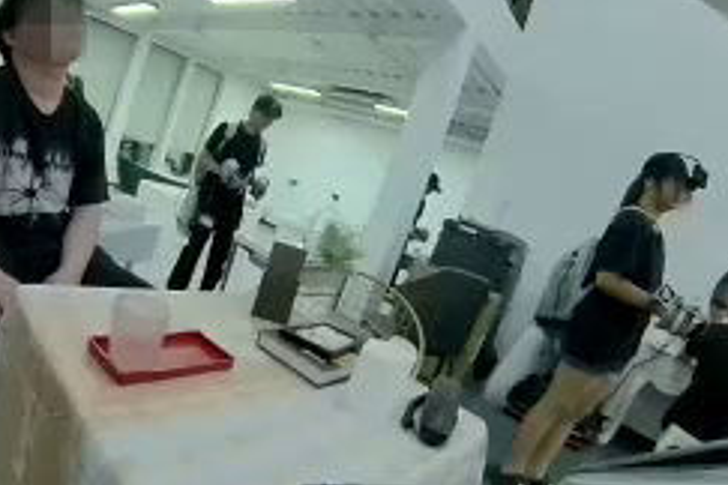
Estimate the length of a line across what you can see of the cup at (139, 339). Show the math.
Actual size ≈ 10.1 cm
Edges: (139, 291), (139, 369)
Size in pixels = 369 - 291 = 78 px
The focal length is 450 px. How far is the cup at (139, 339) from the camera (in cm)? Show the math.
Distance = focal length * actual size / size in pixels = 450 * 10.1 / 78 = 58.3 cm
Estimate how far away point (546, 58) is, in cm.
335.9
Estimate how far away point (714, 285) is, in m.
2.531
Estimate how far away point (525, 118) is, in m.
3.411
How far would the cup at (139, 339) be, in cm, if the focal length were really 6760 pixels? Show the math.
Distance = focal length * actual size / size in pixels = 6760 * 10.1 / 78 = 875.3 cm
